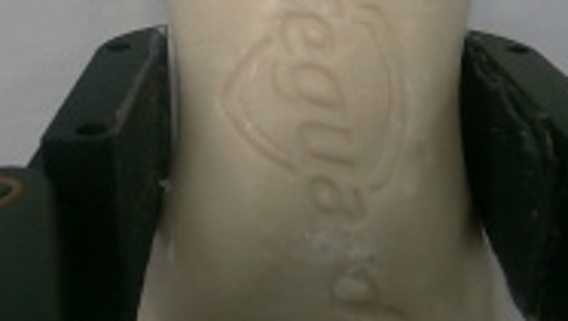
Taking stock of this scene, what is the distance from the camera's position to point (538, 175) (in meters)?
0.076

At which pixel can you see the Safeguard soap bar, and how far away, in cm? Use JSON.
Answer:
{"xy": [319, 111], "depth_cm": 7.5}

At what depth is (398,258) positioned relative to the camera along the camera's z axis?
7.6 cm

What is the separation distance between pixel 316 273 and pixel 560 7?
0.233 ft

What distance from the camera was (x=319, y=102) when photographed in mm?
75

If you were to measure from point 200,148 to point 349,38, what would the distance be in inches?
0.87

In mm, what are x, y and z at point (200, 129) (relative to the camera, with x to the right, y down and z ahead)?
(-10, -4, 80)

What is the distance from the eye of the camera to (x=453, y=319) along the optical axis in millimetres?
79

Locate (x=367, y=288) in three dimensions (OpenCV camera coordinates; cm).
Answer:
(0.9, 1.4, 7.6)

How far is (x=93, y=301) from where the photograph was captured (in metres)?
0.078

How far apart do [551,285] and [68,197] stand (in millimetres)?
55

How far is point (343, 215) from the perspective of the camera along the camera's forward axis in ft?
0.248

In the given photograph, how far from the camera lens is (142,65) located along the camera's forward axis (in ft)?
0.285

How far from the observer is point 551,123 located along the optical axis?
75 mm
